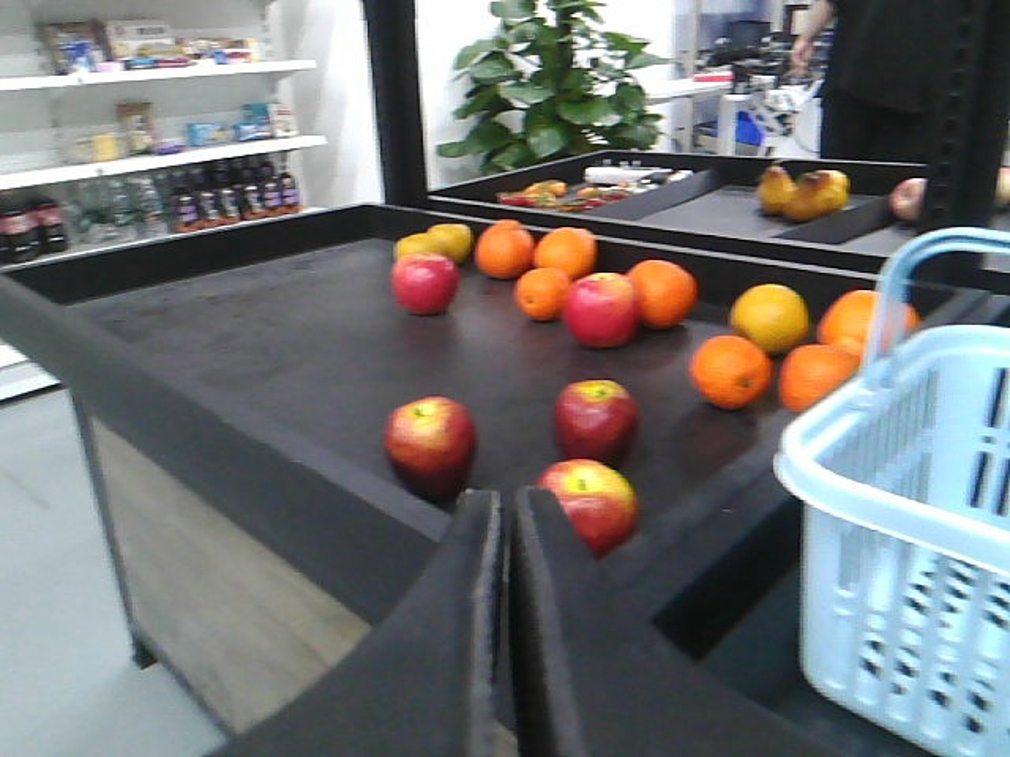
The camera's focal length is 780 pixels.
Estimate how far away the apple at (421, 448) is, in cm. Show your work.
Real size ≈ 7.5 cm
Opposite edges: (384, 448), (475, 448)
Size in the image = 475 − 384 = 91 px
Depth = focal length × real size ÷ size in the image = 780 × 7.5 ÷ 91 = 64.3 cm
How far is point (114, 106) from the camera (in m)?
2.997
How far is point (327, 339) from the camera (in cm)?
105.7
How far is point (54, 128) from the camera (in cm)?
287.7
